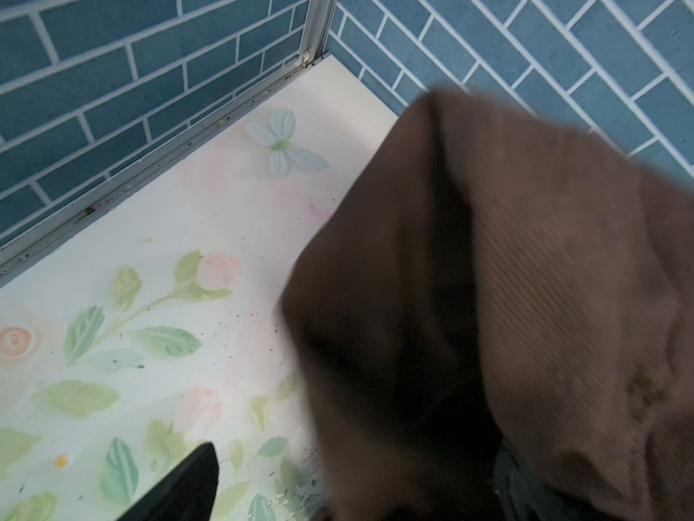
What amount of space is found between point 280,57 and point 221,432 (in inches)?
21.04

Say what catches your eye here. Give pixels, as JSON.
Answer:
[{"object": "soft chocolate-brown trousers", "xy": [558, 293]}]

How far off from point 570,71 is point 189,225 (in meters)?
0.53

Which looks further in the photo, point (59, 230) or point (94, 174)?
point (94, 174)

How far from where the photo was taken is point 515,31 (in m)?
0.42

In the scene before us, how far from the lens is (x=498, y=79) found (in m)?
0.46

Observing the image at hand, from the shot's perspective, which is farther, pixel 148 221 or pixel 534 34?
pixel 534 34

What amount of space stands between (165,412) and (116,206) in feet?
0.66

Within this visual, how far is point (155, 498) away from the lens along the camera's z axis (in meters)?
0.07

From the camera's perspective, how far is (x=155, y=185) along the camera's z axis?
333 mm

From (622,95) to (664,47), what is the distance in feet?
0.17

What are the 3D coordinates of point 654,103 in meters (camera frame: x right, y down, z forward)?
(0.403, -0.190, 0.382)

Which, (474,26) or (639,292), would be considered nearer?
(639,292)

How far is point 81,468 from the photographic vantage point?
0.734 ft

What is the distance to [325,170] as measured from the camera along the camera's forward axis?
429 mm

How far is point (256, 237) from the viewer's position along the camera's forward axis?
0.35 metres

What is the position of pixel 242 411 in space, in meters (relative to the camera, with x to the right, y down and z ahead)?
(-0.101, 0.137, 0.278)

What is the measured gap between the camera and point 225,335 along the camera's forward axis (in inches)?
11.73
